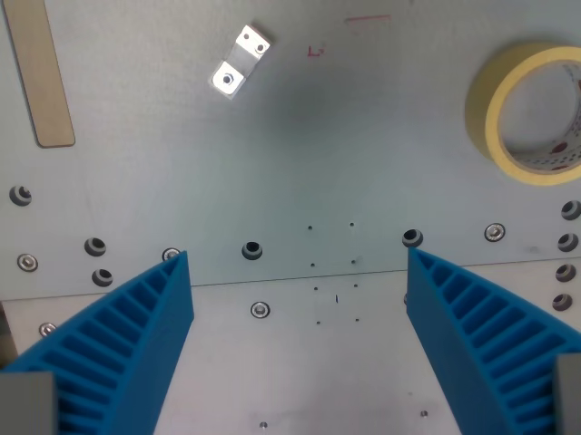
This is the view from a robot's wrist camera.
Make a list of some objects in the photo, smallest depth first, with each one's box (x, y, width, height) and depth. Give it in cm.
1. small white plastic bracket: [211, 25, 60, 74], 39.4 cm
2. brown wooden strip: [4, 0, 70, 148], 41.2 cm
3. yellow masking tape roll: [465, 43, 116, 143], 42.1 cm

